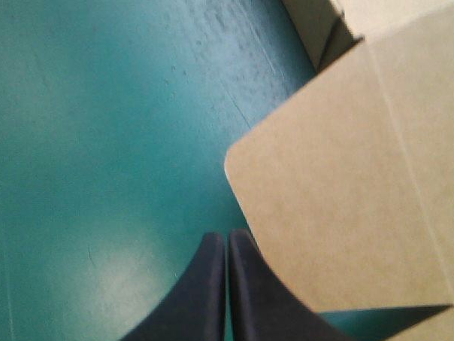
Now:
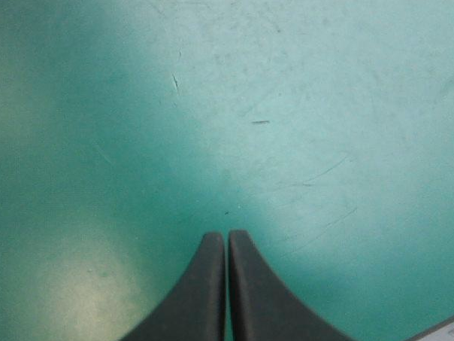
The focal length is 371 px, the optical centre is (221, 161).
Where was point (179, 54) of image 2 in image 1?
hidden
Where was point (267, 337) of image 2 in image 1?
on the gripper
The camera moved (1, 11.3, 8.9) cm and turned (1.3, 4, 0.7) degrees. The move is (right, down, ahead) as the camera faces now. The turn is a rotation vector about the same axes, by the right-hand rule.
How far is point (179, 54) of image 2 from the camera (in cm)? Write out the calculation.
In image 1: hidden, so can't triangulate
Depth by eye ≈ 17.2 cm
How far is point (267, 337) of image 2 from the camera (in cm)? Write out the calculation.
In image 1: it moves with the camera, so can't triangulate
Depth by eye ≈ 6.4 cm
